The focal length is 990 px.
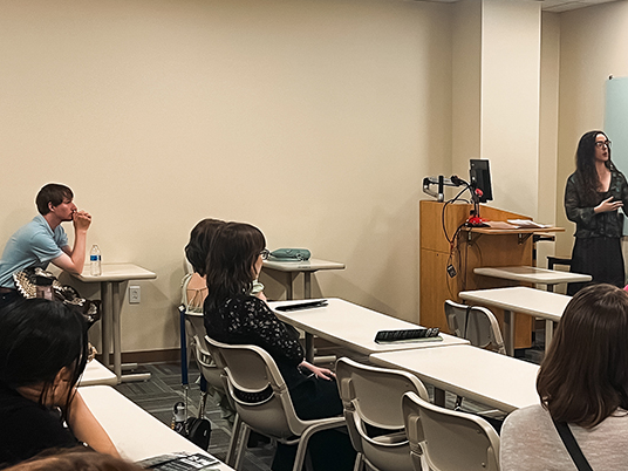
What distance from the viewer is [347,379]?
3.66 m

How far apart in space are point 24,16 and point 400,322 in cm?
386

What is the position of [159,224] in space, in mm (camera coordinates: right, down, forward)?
(-1149, -72, 7797)

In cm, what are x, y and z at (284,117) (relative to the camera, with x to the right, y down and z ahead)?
(-22, -93, 815)

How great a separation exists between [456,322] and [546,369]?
3326 mm

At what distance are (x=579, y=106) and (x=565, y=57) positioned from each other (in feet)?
1.63

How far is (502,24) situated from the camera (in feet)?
26.9

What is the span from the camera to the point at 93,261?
7285 millimetres

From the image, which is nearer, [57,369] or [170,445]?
[57,369]

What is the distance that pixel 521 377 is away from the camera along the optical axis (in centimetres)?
373

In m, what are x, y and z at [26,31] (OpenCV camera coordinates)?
(-1.96, -1.40, 7.39)

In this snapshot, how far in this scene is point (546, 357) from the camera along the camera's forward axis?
7.71 feet

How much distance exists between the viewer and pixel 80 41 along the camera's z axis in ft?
24.7

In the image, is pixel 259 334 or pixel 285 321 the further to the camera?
pixel 285 321

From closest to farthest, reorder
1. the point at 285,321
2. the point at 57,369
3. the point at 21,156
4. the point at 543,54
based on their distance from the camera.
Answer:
the point at 57,369
the point at 285,321
the point at 21,156
the point at 543,54

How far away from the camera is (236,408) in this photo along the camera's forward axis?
14.4 feet

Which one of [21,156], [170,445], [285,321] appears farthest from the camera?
[21,156]

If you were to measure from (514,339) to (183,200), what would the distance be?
2.77 meters

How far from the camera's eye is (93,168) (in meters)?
7.59

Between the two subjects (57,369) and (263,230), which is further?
(263,230)

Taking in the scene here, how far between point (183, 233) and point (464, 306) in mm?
3026

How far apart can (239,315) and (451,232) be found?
385cm

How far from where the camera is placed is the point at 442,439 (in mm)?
2929
